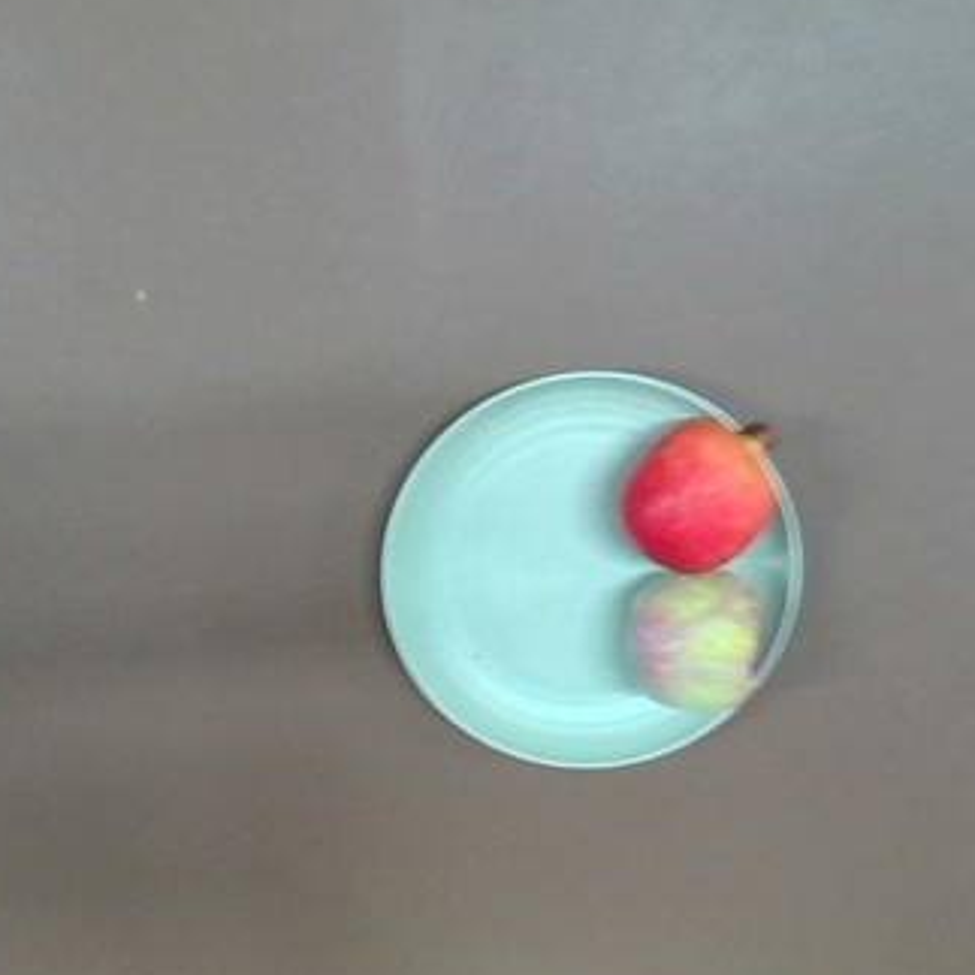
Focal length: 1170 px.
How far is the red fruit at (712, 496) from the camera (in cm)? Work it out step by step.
Physical size: about 6.4 cm
Edge pixels: (658, 442), (752, 536)
Apparent size = sqrt((752 - 658)^2 + (536 - 442)^2) = 133 px
Distance = focal length * physical size / apparent size = 1170 * 6.4 / 133 = 56.3 cm
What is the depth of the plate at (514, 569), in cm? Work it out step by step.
Physical size: about 21.9 cm
Edge pixels: (559, 375), (559, 765)
Apparent size = 765 - 375 = 390 px
Distance = focal length * physical size / apparent size = 1170 * 21.9 / 390 = 65.7 cm
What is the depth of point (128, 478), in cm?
65.6
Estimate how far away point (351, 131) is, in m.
0.59
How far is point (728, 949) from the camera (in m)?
0.74
